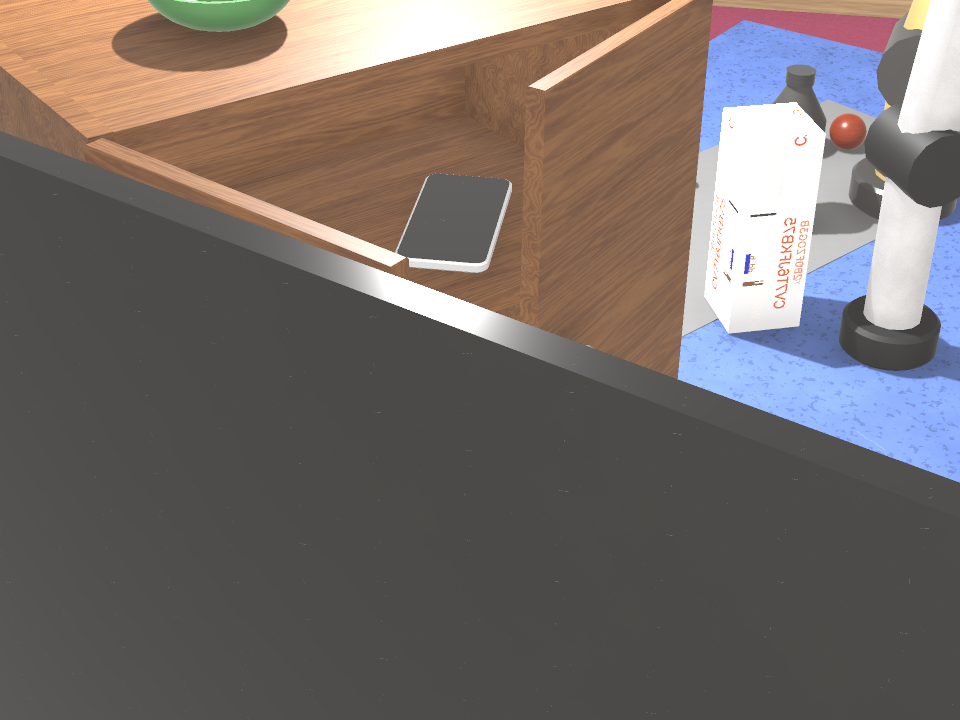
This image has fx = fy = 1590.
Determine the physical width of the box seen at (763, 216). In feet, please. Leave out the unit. 0.3
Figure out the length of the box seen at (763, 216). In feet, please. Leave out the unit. 0.7
